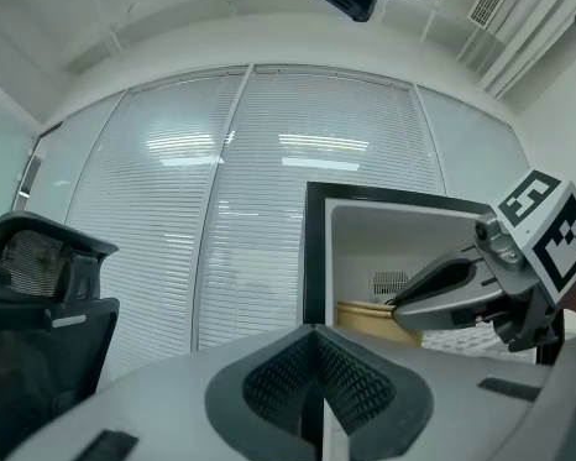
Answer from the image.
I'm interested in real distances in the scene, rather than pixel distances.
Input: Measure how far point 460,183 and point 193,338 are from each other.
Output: 139.3 cm
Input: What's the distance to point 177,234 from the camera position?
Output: 72.2 cm
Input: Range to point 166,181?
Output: 78.9 cm
